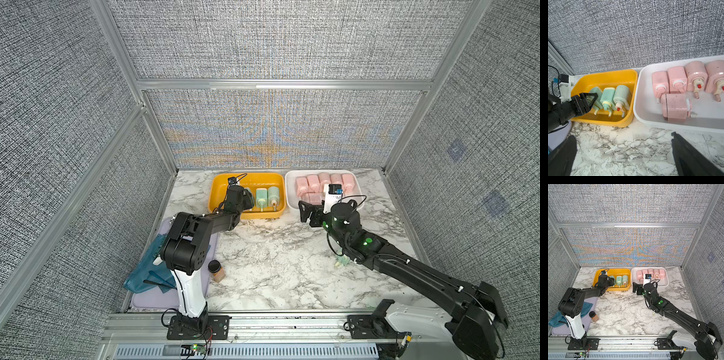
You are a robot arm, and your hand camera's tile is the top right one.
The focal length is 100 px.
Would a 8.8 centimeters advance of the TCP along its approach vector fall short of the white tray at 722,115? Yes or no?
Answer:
Yes
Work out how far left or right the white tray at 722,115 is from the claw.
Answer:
289 millimeters to the right
